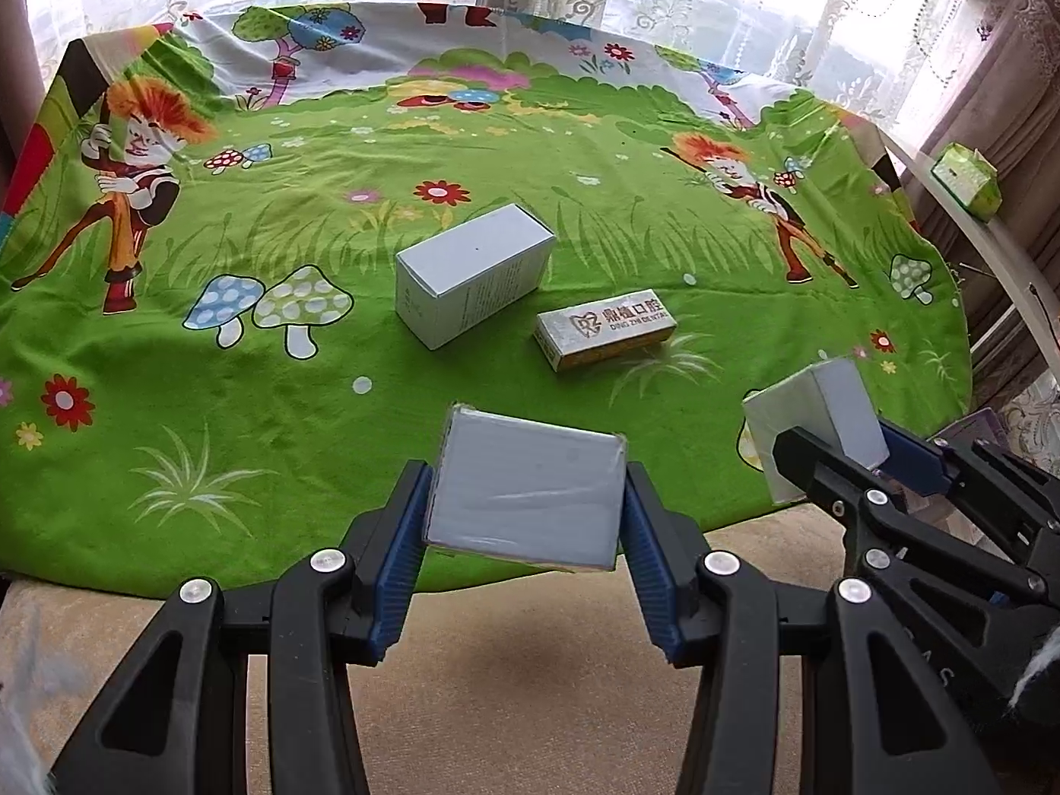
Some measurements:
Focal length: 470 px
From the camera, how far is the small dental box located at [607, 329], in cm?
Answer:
25.0 centimeters
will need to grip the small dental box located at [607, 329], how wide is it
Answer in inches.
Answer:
1.3 inches
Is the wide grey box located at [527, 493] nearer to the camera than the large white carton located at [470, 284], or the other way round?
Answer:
the wide grey box
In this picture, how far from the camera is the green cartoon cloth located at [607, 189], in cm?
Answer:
37.4 centimeters
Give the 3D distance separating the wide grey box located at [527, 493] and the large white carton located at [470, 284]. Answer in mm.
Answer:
140 millimeters
